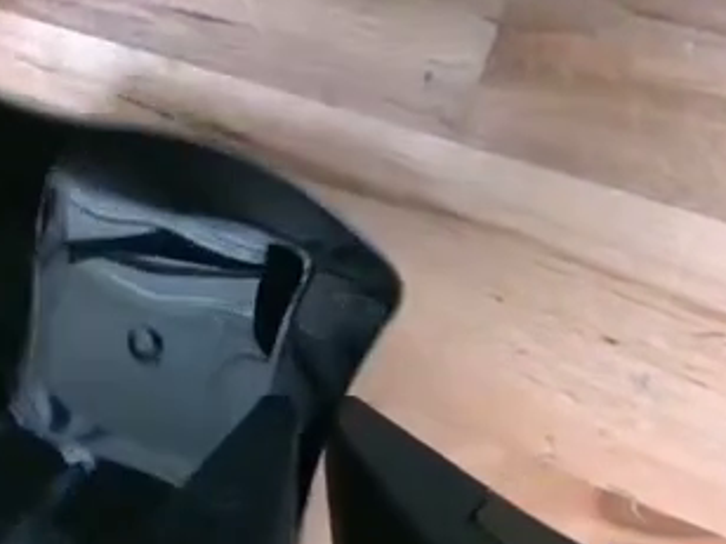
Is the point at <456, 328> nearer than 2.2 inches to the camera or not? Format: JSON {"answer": false}
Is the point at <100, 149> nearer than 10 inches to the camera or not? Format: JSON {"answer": true}
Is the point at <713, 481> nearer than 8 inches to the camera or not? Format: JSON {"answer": true}
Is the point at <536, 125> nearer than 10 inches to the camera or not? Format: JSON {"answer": true}
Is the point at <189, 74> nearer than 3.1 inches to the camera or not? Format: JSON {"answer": false}
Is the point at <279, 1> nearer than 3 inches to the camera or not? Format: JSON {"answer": false}
